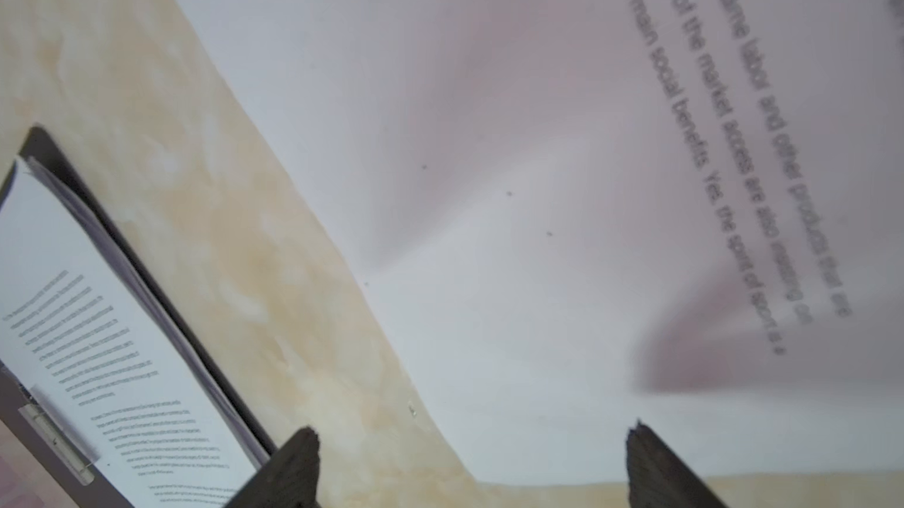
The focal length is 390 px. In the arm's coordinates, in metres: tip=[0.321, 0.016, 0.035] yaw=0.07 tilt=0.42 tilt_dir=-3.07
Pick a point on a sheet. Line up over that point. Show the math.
Sheet: at (643, 119)
Going straight down, the gripper lands at: (504, 362)
Offset right in the picture: about 0.026 m
Offset up in the picture: about 0.069 m
Picture right, in the arm's axes = (cos(yaw), sin(yaw)) = (cos(0.07), sin(0.07)) = (0.998, 0.070)
Picture up, in the arm's axes = (-sin(yaw), cos(yaw)) = (-0.070, 0.998)
Move = offset right * picture right + offset up * picture up = 0.026 * (0.998, 0.070) + 0.069 * (-0.070, 0.998) = (0.021, 0.071) m
Target = tip + move = (0.321, 0.016) + (0.021, 0.071) = (0.342, 0.087) m
Distance to move = sqrt(0.021^2 + 0.071^2) = 0.074 m
Already lined up (within 0.02 m)? 0.074 >= 0.02, so no
